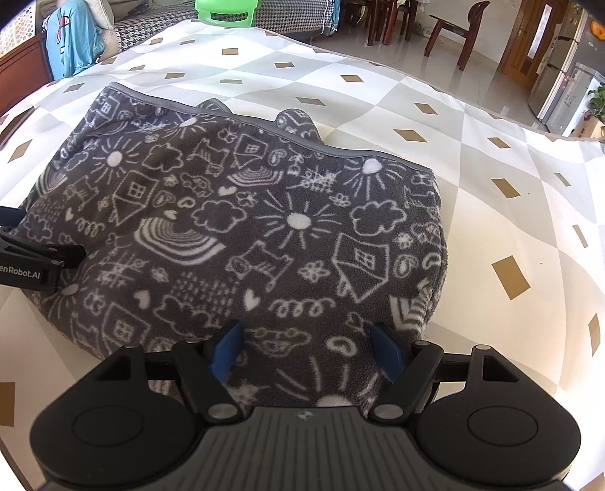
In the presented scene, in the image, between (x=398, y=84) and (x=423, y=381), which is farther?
(x=398, y=84)

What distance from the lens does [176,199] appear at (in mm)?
197

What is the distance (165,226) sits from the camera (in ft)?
0.594

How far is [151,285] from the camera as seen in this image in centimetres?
15.3

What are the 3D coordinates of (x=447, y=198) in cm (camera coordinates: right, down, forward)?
(16.3, -7.2, 28.5)

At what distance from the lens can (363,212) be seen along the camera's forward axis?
201mm

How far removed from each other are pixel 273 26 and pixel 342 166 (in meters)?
1.403

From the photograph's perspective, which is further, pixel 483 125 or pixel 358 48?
pixel 358 48

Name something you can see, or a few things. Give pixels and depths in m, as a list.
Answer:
- checked mat [492, 170]: 0.356 m

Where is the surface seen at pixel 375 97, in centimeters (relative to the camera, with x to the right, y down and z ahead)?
(13.0, -30.2, 44.0)

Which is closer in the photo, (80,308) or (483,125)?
(80,308)

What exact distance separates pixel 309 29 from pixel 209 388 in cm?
188.4

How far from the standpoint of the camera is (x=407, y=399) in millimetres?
61

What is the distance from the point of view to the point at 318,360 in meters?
0.145

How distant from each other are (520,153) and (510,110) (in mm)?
1878

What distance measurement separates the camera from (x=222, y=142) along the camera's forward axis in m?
0.228

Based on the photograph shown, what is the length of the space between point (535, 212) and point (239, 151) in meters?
0.394

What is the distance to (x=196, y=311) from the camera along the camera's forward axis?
0.153 meters
